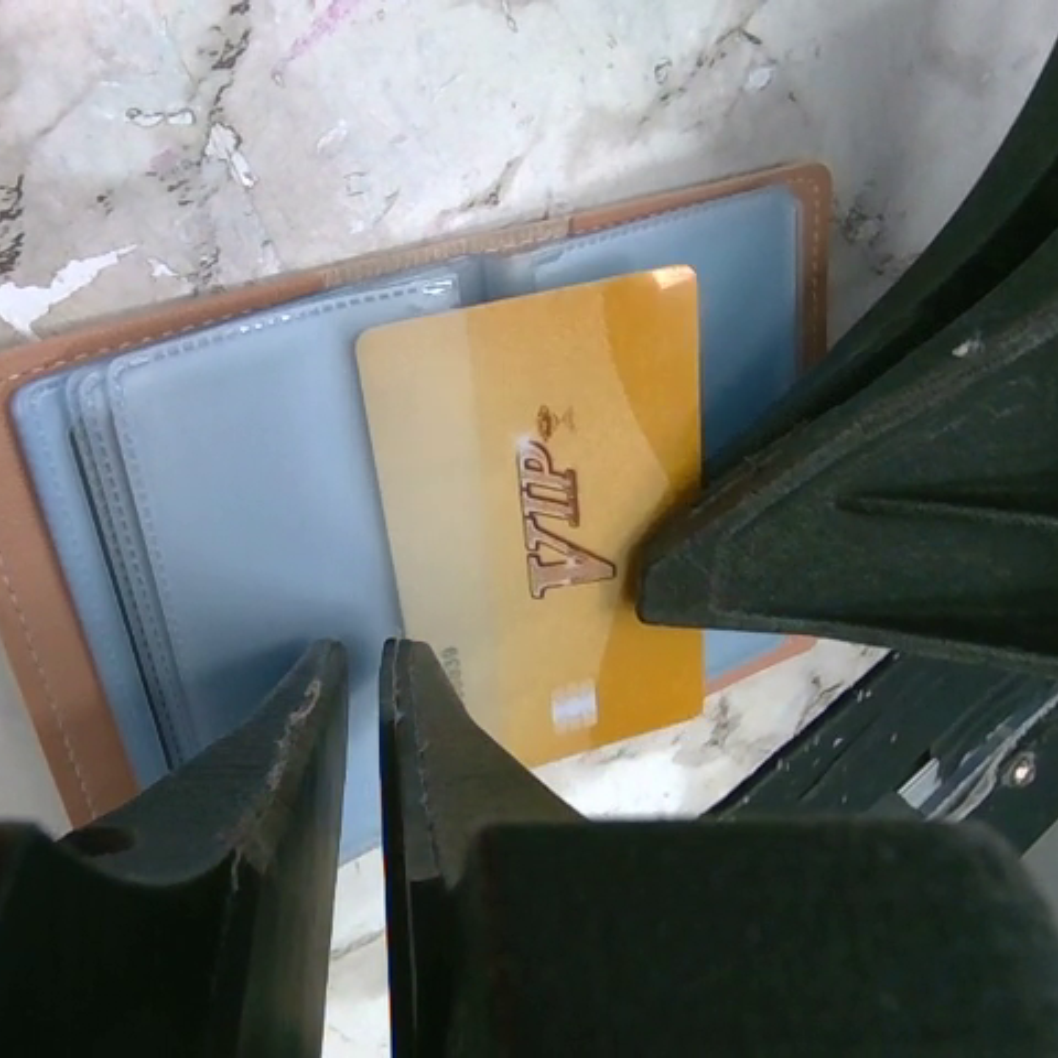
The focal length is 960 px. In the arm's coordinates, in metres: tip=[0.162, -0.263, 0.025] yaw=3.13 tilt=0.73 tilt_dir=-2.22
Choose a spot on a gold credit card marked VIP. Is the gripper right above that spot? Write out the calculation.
Gold credit card marked VIP: at (541, 519)
Where the gripper would land: (328, 627)
Gap right in the picture ≈ 0.031 m
Gap up in the picture ≈ 0.018 m
Picture right, in the arm's axes = (cos(yaw), sin(yaw)) = (cos(3.13), sin(3.13)) = (-1.000, 0.012)
Picture up, in the arm's axes = (-sin(yaw), cos(yaw)) = (-0.012, -1.000)
Move = gap right × picture right + gap up × picture up = 0.031 × (-1.000, 0.012) + 0.018 × (-0.012, -1.000) = (-0.031, -0.018) m
Goal = tip + move = (0.162, -0.263) + (-0.031, -0.018) = (0.131, -0.281) m
Distance to move = √((-0.031)² + (-0.018)²) = 0.036 m
Lined up (within 0.02 m)? 0.036 ≥ 0.02, so no
